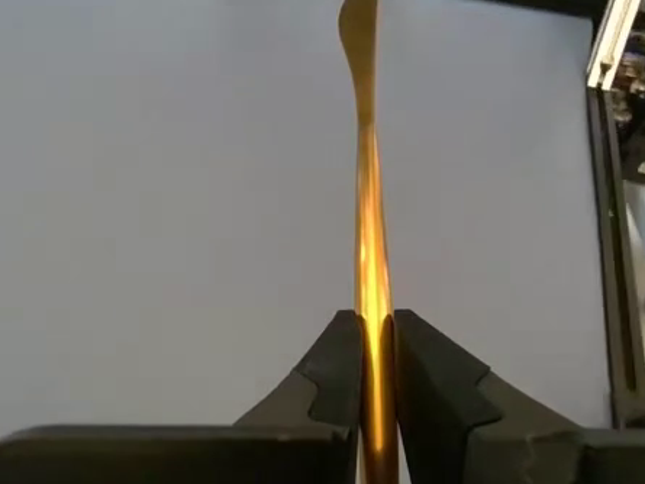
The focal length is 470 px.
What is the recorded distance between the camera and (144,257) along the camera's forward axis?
0.283 m

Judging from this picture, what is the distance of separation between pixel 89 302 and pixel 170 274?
0.046 m

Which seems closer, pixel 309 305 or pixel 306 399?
pixel 306 399

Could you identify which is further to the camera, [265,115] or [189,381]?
[265,115]

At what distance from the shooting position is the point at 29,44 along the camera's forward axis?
39.1 centimetres

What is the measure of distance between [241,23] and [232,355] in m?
0.307

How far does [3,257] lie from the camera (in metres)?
0.278

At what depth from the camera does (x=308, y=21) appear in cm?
42.9

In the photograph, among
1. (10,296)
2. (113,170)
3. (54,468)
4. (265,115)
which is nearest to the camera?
(54,468)

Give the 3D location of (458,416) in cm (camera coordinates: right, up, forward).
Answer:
(1.8, -2.3, 6.1)

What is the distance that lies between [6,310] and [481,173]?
1.021ft

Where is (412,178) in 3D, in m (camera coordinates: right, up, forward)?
(0.063, 0.044, 0.329)

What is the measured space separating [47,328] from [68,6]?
0.319 m

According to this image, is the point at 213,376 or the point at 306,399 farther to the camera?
the point at 213,376

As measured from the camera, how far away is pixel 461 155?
0.344 m

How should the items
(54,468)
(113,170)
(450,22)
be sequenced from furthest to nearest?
(450,22) → (113,170) → (54,468)

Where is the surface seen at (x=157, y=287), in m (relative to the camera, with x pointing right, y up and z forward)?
(-0.095, -0.027, 0.272)

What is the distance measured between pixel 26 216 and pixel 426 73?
12.50 inches

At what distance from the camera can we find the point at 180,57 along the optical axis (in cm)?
39.1

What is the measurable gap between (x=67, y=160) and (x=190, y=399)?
19.3 centimetres

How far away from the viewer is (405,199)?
0.318 m

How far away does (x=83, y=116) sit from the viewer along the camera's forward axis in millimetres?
346

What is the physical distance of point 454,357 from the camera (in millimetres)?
80
